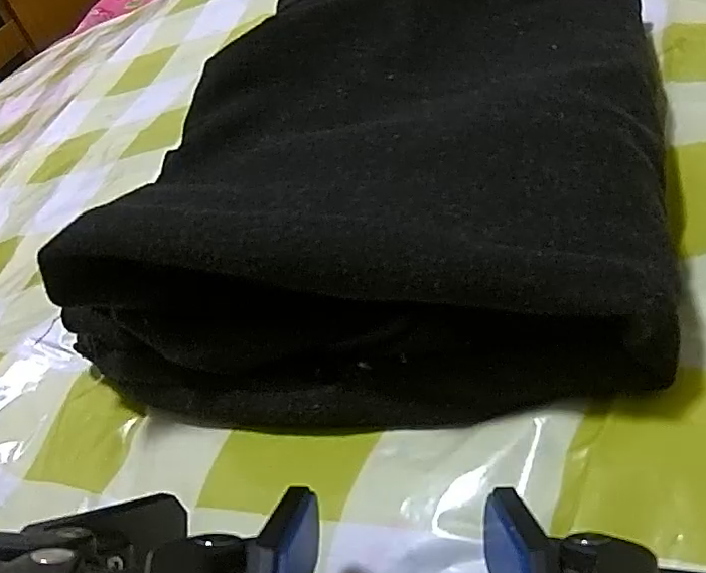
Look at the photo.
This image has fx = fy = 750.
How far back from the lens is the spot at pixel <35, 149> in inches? 22.7 inches
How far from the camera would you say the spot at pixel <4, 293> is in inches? 16.4 inches
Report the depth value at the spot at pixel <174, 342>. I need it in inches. 9.1 inches
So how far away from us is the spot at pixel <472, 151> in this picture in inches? 9.0 inches
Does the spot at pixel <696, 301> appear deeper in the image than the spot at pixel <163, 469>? no
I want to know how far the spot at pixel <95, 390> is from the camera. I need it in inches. 11.8 inches
